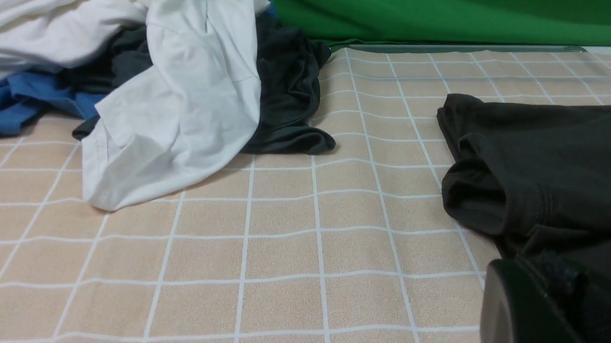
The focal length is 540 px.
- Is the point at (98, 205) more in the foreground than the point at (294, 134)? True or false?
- True.
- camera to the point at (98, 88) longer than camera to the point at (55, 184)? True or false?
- True.
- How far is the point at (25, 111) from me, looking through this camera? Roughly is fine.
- About 46 cm.
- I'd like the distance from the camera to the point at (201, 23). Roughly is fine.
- About 46 cm.
